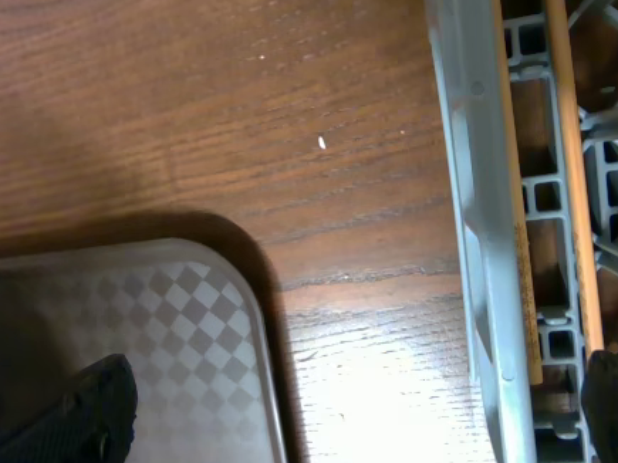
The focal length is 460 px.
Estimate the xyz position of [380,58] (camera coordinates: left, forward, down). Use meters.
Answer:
(-0.034, 0.217, -0.083)

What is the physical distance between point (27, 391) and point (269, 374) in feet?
0.54

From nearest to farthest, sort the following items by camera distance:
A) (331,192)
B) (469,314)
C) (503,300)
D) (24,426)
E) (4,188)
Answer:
1. (24,426)
2. (503,300)
3. (469,314)
4. (331,192)
5. (4,188)

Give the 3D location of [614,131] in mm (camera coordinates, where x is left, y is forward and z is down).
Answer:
(-119, 168, -39)

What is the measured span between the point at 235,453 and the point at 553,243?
20.7 centimetres

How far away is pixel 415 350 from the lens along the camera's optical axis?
0.771ft

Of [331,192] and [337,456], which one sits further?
[337,456]

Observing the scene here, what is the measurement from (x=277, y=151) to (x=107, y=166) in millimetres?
101

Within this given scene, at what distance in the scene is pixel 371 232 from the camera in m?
0.23

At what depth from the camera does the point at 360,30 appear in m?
0.22

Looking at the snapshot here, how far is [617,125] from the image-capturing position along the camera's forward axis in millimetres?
168

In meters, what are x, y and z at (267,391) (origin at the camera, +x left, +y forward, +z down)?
(0.022, 0.256, 0.087)

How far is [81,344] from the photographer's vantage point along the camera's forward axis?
28.7cm

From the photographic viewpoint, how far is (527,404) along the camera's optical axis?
0.12 m

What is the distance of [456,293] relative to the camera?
0.23 meters

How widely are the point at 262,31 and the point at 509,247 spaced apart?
0.17 meters

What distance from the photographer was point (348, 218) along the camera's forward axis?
234 millimetres

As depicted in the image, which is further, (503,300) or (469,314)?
(469,314)

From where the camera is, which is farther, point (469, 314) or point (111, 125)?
point (111, 125)

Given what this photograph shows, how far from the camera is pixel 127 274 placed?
0.27 m

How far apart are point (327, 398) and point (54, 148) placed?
0.21 metres

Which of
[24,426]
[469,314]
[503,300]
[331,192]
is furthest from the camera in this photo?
[331,192]

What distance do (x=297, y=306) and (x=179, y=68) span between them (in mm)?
140
